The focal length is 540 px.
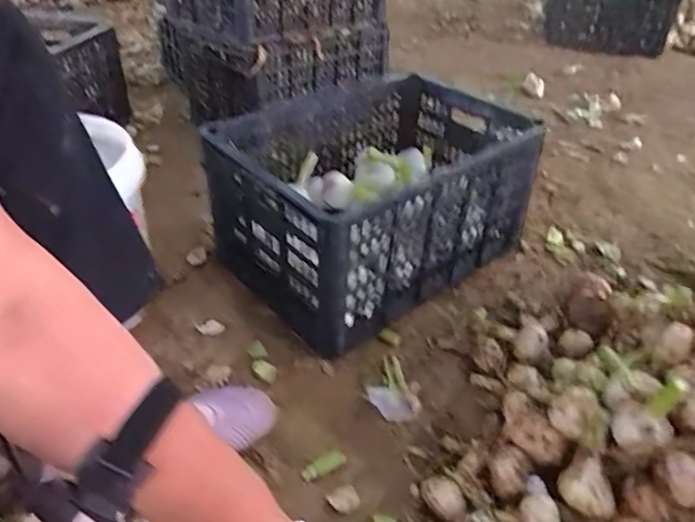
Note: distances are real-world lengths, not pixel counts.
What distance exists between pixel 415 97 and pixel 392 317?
0.443m

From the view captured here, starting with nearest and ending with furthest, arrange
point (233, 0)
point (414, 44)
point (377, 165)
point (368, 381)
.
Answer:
1. point (368, 381)
2. point (377, 165)
3. point (233, 0)
4. point (414, 44)

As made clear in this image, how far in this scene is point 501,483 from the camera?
0.574m

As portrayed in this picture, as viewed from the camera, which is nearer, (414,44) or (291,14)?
(291,14)

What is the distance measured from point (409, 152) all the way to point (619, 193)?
0.490 meters

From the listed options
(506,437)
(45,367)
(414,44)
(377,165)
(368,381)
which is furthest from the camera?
(414,44)

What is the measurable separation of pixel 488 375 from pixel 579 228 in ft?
1.560

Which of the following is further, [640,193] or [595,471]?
[640,193]

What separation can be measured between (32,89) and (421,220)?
0.467m

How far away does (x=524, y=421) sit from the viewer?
2.008ft

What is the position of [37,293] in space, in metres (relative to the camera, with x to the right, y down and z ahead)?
(-0.171, 0.018, 0.297)

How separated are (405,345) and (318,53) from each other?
76.5 centimetres

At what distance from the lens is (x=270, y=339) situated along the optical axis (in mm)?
755

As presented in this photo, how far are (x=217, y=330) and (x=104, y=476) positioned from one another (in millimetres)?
465

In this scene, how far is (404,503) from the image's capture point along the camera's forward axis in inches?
22.77

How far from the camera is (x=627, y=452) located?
1.742ft

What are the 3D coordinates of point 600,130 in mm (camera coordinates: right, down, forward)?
(710, -365, 1514)

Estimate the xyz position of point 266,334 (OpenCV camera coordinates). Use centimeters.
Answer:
(-11.5, 10.4, 76.2)

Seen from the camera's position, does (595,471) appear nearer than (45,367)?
No

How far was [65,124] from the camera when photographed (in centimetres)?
44.3

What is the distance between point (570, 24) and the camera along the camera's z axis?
2.271 m

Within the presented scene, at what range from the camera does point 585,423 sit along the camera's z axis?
56.5 centimetres

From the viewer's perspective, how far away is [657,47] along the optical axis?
2117 mm
